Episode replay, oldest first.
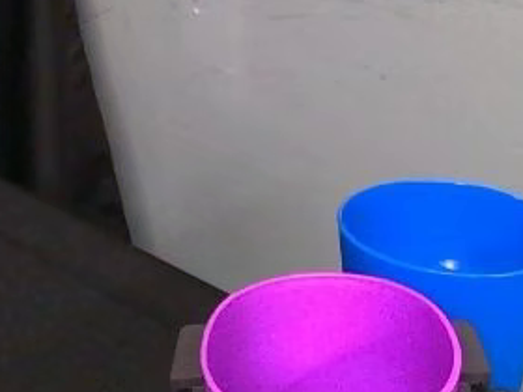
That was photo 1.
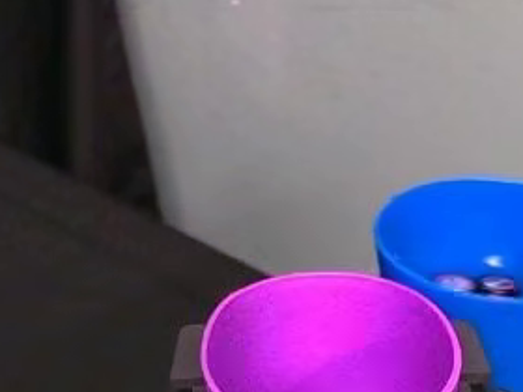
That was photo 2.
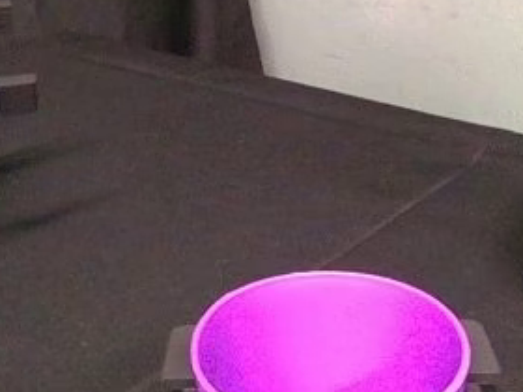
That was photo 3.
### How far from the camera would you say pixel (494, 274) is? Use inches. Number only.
13.2

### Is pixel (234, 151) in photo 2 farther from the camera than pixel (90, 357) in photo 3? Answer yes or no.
Yes.

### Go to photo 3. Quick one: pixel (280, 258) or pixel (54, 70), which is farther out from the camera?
pixel (54, 70)

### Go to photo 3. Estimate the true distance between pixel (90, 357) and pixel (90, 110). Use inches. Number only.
12.7

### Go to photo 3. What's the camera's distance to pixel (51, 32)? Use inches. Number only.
34.3

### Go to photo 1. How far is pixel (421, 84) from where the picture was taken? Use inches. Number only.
25.3

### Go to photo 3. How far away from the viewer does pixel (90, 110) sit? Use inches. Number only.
23.5

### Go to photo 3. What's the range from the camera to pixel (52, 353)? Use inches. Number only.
12.5

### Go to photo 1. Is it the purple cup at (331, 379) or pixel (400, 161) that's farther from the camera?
pixel (400, 161)

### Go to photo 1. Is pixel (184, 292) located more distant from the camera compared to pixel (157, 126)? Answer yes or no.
No.

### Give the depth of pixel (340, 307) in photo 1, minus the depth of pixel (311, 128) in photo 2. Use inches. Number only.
-25.1

